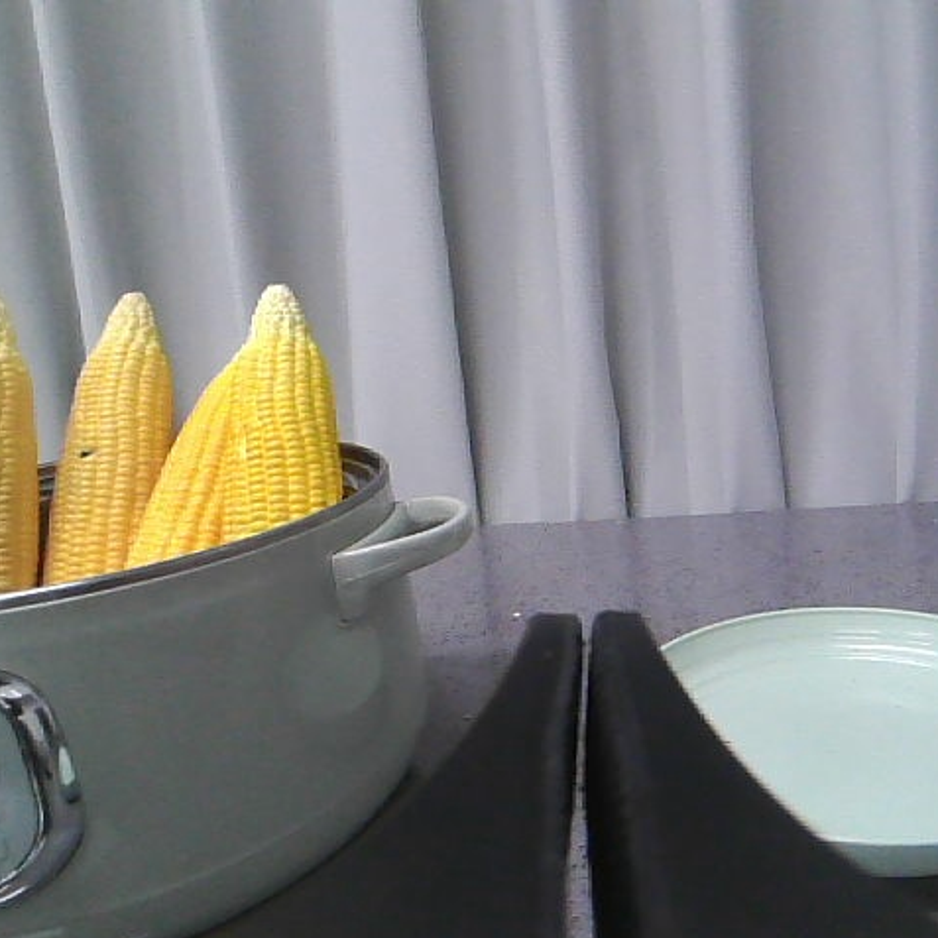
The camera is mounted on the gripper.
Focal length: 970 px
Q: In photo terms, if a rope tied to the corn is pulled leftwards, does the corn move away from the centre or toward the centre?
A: away from the centre
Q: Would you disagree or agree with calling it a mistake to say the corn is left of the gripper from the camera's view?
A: disagree
